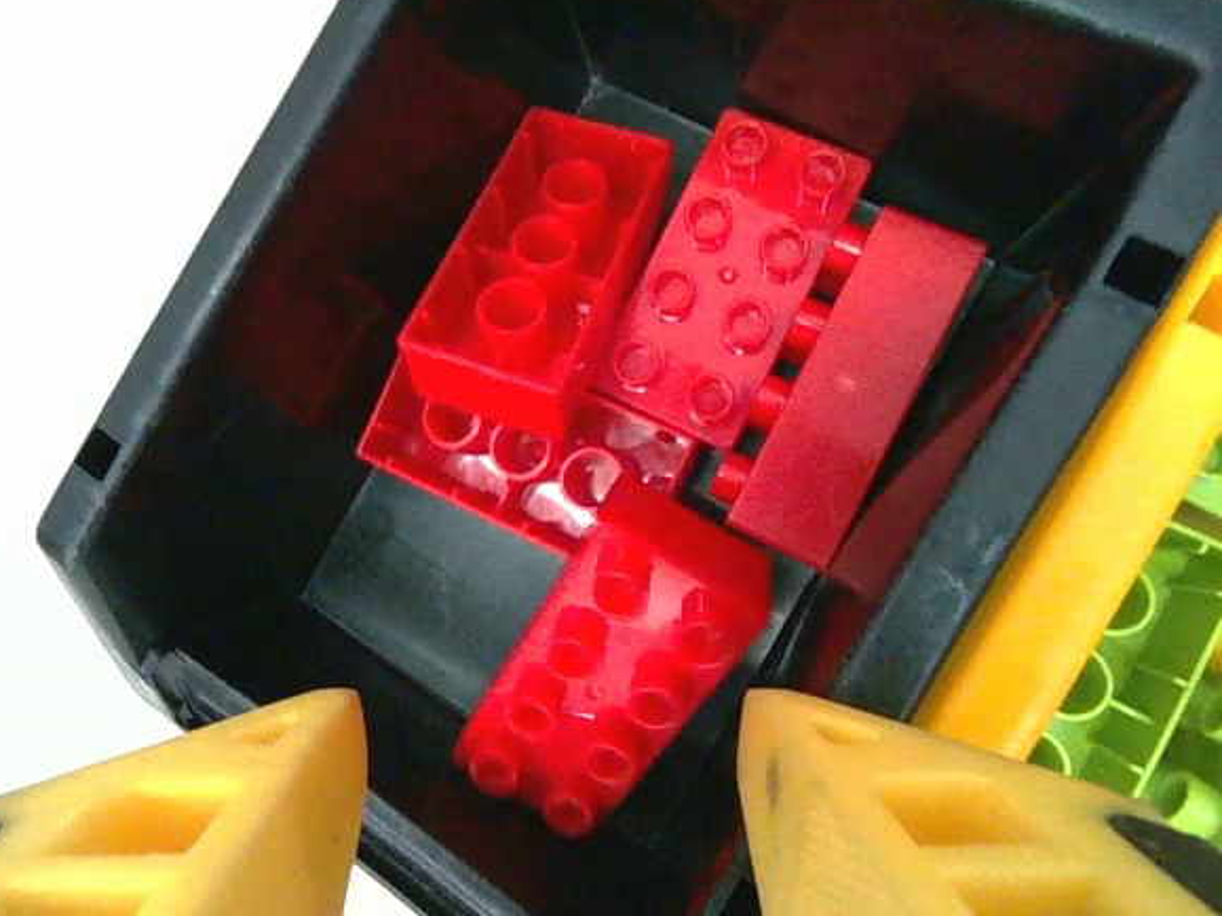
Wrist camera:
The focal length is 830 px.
- Any idea how wide the red lego @ column 657, row 608 is in cm? Tell me briefly.
- I'd put it at 3.1 cm.
- Depth comparison between the black container and the red lego @ column 657, row 608: which is farther? Tell me briefly.
- I'd go with the red lego.
- Length of the red lego @ column 657, row 608 (longest side) in cm? Tell me briefly.
- Estimated 6.1 cm.
- Calculate the distance from the red lego @ column 657, row 608 to the black container @ column 1026, row 87. Measure in cm. Tell me briefly.
- Best guess: 9.5 cm.
